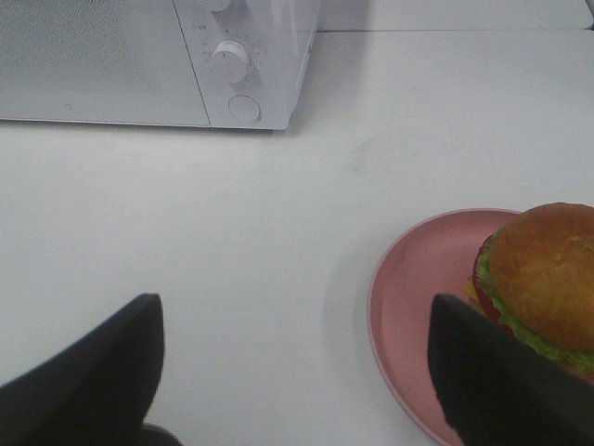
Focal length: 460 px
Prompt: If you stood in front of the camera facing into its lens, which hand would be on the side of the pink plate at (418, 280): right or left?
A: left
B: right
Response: A

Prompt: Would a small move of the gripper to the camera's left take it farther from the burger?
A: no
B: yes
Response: B

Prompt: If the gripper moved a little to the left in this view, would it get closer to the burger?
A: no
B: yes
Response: A

